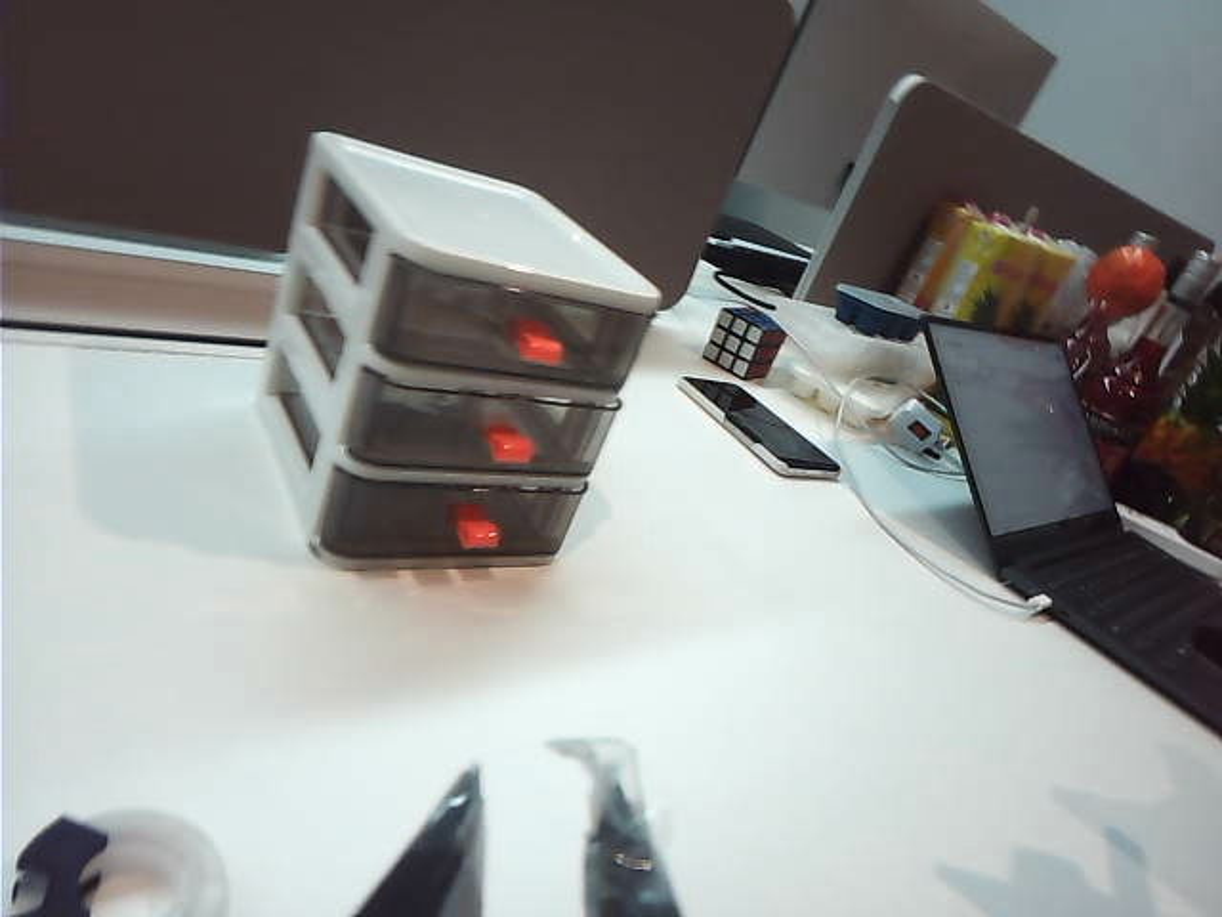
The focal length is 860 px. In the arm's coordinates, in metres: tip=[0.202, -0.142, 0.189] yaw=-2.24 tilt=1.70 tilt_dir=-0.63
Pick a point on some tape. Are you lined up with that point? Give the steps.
Tape: pixel (115, 870)
Spot straight below the gripper: below the image
Error right in the image ≈ -0.089 m
Error up in the image ≈ 0.113 m
Image right, in the arm's axes = (cos(yaw), sin(yaw)) = (cos(-2.24), sin(-2.24)) = (-0.620, -0.784)
Image up, in the arm's axes = (-sin(yaw), cos(yaw)) = (0.784, -0.620)
Move = error right × image right + error up × image up = -0.089 × (-0.620, -0.784) + 0.113 × (0.784, -0.620) = (0.144, 0.000) m
New position = tip + move = (0.202, -0.142) + (0.144, 0.000) = (0.346, -0.142) m
Distance to move = √(0.144² + 0.000²) = 0.144 m
Lined up (within 0.02 m)? 0.144 ≥ 0.02, so no
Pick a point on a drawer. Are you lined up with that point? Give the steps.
Drawer: pixel (461, 356)
Spot straight below the gripper: below the image
Error right in the image ≈ -0.054 m
Error up in the image ≈ 0.299 m
Image right, in the arm's axes = (cos(yaw), sin(yaw)) = (cos(-2.24), sin(-2.24)) = (-0.620, -0.784)
Image up, in the arm's axes = (-sin(yaw), cos(yaw)) = (0.784, -0.620)
Move = error right × image right + error up × image up = -0.054 × (-0.620, -0.784) + 0.299 × (0.784, -0.620) = (0.268, -0.143) m
New position = tip + move = (0.202, -0.142) + (0.268, -0.143) = (0.470, -0.285) m
Distance to move = √(0.268² + (-0.143)²) = 0.304 m
Lined up (within 0.02 m)? 0.304 ≥ 0.02, so no
